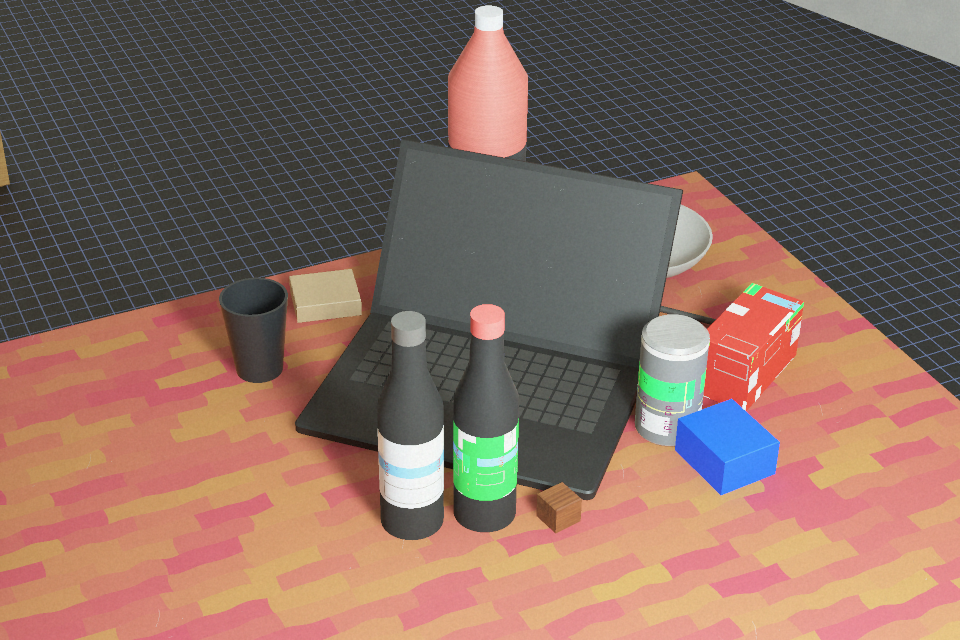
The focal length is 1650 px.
So how far away from us is the block at pixel column 559, row 507 in this picture? Give it in metres. That's 1.54 metres.
i need the depth for the box at pixel column 325, row 295
Give it in metres. I'd say 1.84 metres.
How far into the scene is the spot at column 492, row 353, counting from the camera? Give it in metres. That's 1.45 metres.
Report the point-to-point distance between the bottle at pixel column 485, row 429 and the spot at column 510, row 340. Give it in metres. 0.31 metres
Straight-line distance, the box at pixel column 325, row 295 to the spot at column 289, row 521? Give it in metres. 0.35 metres
Depth to the bottle at pixel column 485, row 429, please. Give it in metres. 1.48 metres, roughly.
